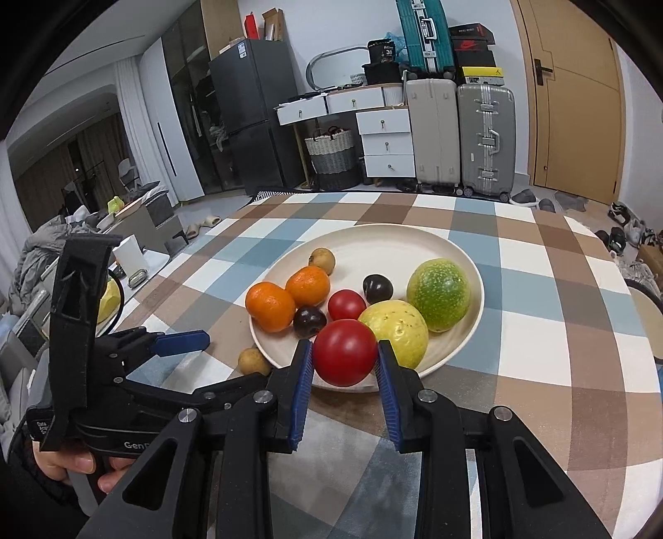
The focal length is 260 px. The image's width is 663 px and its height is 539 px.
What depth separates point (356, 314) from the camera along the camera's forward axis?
0.21m

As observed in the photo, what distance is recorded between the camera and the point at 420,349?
152 mm

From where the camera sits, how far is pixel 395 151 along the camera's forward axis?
5.480ft

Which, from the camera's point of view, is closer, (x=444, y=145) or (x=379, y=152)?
(x=444, y=145)

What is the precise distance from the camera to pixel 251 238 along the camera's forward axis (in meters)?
0.42

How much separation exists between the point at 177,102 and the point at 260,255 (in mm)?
3489

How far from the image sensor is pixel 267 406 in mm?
74

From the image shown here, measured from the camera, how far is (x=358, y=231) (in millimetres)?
308

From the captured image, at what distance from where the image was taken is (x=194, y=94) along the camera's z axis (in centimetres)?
196.6

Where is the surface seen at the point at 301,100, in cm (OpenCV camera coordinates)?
(-34.1, -152.2, 165.5)

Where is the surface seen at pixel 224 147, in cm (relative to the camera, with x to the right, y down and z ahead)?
(-136.2, -159.6, 236.9)

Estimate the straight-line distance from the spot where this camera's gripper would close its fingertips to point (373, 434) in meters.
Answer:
0.07

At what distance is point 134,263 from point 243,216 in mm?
476

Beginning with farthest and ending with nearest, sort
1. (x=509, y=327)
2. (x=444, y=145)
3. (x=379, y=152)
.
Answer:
(x=379, y=152), (x=444, y=145), (x=509, y=327)

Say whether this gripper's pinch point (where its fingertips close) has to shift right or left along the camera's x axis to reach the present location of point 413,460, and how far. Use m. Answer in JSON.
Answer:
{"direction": "right", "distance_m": 0.044}

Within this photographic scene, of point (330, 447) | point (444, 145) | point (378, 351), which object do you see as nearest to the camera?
point (378, 351)

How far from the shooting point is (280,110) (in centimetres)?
177.3

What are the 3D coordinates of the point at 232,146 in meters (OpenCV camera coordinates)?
(-1.160, -1.455, 2.178)

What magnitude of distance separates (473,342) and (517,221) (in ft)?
0.84

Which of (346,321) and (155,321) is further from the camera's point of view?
(155,321)

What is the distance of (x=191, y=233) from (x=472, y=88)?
2.41 metres

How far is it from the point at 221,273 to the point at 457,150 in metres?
1.65

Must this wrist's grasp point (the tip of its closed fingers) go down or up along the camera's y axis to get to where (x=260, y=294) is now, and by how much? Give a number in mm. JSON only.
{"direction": "up", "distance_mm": 30}

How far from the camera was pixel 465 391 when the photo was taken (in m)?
0.16

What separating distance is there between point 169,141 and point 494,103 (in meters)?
3.73

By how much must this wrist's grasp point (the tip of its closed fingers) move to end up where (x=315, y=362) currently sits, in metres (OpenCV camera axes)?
(-0.015, 0.001, -0.007)

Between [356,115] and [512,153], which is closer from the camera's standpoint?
[512,153]
